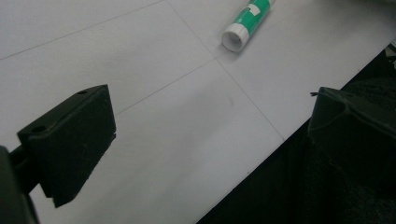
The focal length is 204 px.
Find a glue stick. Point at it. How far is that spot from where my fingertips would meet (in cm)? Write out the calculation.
Where the fingertips would meet: at (207, 103), depth: about 10.8 cm
Glue stick: at (246, 20), depth: about 20.6 cm
Ahead = object depth - fingertip depth = 20.6 - 10.8 = 9.8 cm
Right of the fingertips: about 4.4 cm
Down from the fingertips: about -8.9 cm
Total distance = sqrt(ahead^2 + right^2 + down^2) = sqrt(9.8^2 + 4.4^2 + (-8.9)^2) = 14.0 cm
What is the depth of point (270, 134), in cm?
19.2
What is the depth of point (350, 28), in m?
0.275
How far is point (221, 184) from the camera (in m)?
0.166
